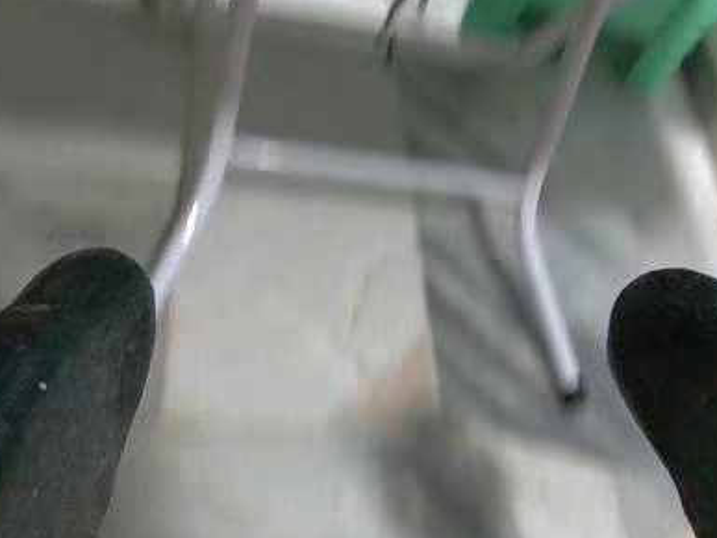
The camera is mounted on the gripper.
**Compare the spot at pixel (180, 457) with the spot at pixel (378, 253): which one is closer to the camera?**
spot at pixel (180, 457)

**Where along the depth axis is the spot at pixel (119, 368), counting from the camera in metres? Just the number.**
0.087

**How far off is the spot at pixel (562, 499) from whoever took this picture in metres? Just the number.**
0.795

